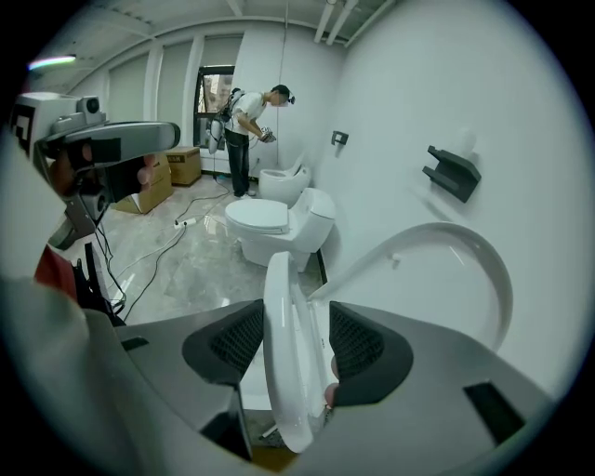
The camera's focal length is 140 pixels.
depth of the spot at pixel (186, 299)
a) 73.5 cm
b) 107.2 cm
a) 73.5 cm
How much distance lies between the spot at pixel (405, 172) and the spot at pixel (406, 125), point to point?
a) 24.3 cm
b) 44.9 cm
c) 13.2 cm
a) 24.3 cm
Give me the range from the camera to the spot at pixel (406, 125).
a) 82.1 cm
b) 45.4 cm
b) 45.4 cm
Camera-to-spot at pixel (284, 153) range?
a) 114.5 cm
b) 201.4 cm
b) 201.4 cm
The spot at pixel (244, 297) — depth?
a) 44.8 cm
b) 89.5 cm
b) 89.5 cm
